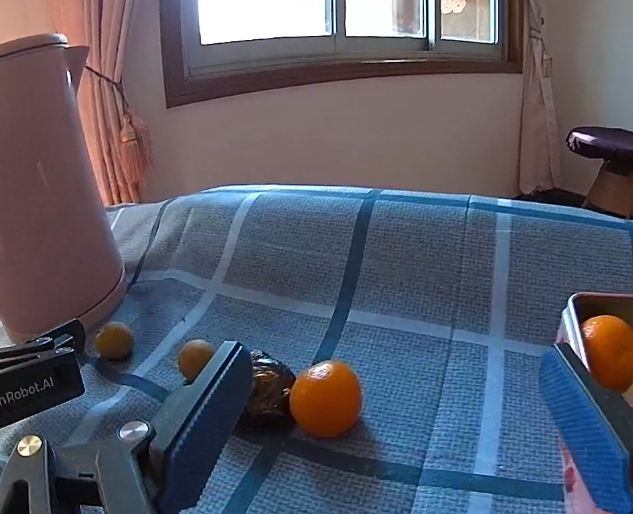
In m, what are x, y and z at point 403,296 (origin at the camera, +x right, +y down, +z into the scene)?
(0.058, 0.027, 0.271)

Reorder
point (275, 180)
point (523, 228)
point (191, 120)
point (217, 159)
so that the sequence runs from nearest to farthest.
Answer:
1. point (523, 228)
2. point (191, 120)
3. point (217, 159)
4. point (275, 180)

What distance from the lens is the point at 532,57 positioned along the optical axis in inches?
70.78

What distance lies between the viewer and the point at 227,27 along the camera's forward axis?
3.505 ft

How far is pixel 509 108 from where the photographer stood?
190.0cm

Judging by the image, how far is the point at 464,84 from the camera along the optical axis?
5.357 ft

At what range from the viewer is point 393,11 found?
140.5 cm

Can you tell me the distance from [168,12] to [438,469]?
1.096 meters

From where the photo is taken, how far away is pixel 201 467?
3.29 inches

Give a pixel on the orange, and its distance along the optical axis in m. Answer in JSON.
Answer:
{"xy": [324, 398], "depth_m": 0.188}

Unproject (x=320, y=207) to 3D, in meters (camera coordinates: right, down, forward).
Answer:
(0.003, -0.039, 0.324)

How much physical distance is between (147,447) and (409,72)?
1.574 m

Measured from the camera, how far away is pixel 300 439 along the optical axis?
19.6 cm

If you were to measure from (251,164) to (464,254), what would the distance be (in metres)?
1.002

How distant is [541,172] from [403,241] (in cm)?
218.4

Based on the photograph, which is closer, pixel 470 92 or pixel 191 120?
pixel 191 120

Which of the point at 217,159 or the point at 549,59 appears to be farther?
the point at 549,59

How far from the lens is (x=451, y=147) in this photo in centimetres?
171.3
